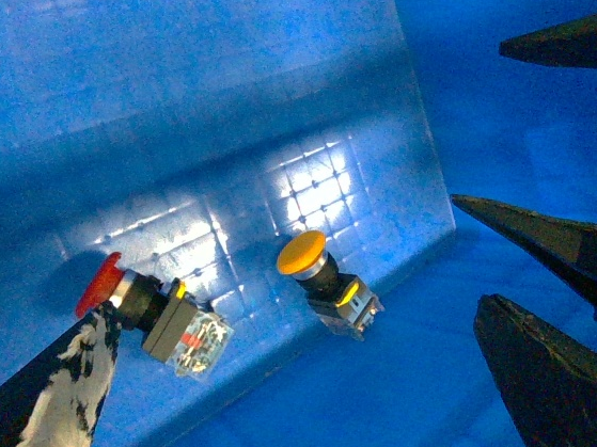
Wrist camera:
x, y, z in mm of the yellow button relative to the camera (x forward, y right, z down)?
[278, 23, 23]

